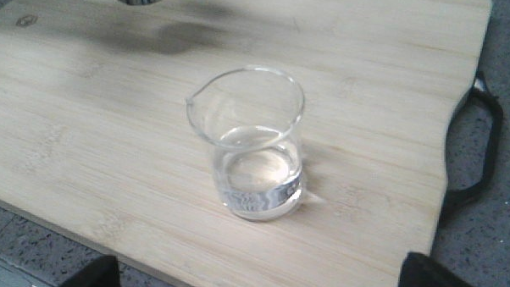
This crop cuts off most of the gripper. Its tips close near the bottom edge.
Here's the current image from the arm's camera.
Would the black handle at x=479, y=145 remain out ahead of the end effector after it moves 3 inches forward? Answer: Yes.
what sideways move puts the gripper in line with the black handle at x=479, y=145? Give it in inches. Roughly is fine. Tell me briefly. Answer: About 5 inches right, I think.
